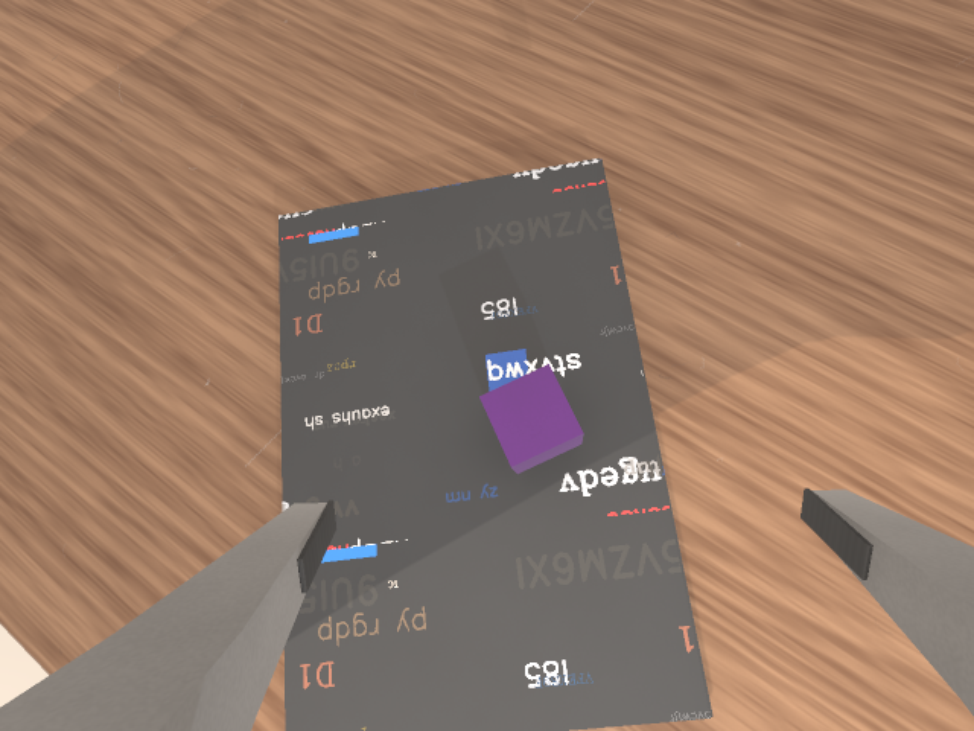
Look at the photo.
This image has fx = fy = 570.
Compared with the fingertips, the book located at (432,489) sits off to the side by 0.04 m to the left.
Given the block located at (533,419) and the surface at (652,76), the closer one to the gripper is the block located at (533,419).
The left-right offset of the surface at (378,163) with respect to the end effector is 0.07 m to the left.
